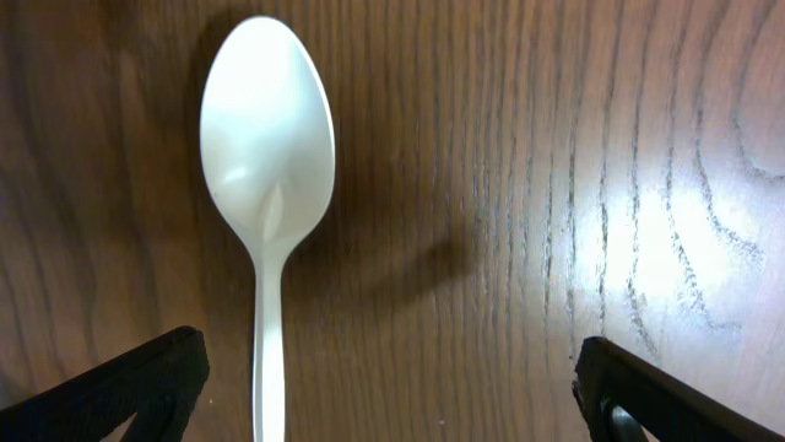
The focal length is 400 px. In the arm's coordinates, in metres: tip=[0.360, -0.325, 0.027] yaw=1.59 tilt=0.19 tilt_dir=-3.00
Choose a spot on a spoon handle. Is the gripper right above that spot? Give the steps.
Spoon handle: pixel (268, 332)
Going straight down, the gripper lands at: (391, 299)
Offset right in the picture ≈ -0.042 m
Offset up in the picture ≈ -0.013 m
Picture right, in the arm's axes = (cos(yaw), sin(yaw)) = (cos(1.59), sin(1.59)) = (-0.019, 1.000)
Picture up, in the arm's axes = (-sin(yaw), cos(yaw)) = (-1.000, -0.019)
Move = offset right × picture right + offset up × picture up = -0.042 × (-0.019, 1.000) + (-0.013) × (-1.000, -0.019) = (0.014, -0.042) m
New position = tip + move = (0.360, -0.325) + (0.014, -0.042) = (0.374, -0.367) m
Distance to move = √(0.014² + (-0.042)²) = 0.044 m
Lined up (within 0.02 m)? 0.044 ≥ 0.02, so no
